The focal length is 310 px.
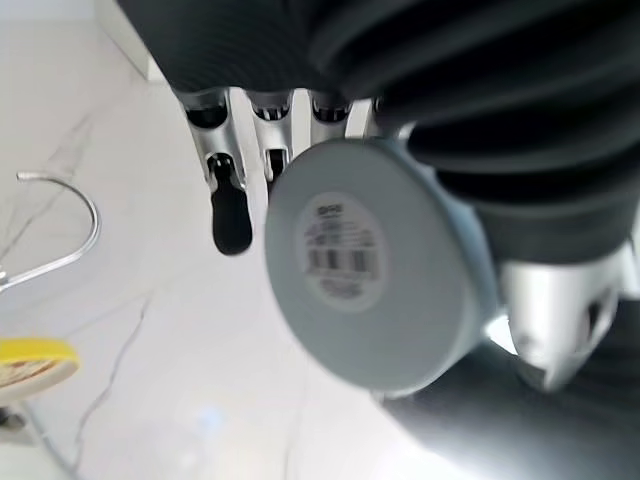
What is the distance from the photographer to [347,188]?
0.287 ft

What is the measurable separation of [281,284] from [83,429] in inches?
27.93

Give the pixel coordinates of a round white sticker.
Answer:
[340, 248]

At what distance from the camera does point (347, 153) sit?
0.279ft

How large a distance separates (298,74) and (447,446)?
0.402 ft

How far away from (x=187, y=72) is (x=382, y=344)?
3.40 inches

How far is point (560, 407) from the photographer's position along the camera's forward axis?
8.4cm

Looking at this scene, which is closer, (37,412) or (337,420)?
(37,412)

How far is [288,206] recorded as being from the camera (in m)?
0.103

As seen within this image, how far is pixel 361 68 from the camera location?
5.6cm

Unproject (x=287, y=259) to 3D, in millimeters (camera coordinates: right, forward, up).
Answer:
(-14, 109, 0)

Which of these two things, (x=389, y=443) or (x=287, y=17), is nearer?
(x=287, y=17)

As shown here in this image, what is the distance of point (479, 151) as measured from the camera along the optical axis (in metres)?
0.053

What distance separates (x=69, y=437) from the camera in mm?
564

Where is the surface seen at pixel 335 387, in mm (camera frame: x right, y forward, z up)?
(23, 849, -353)

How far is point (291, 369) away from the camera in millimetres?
815

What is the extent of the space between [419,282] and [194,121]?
97mm
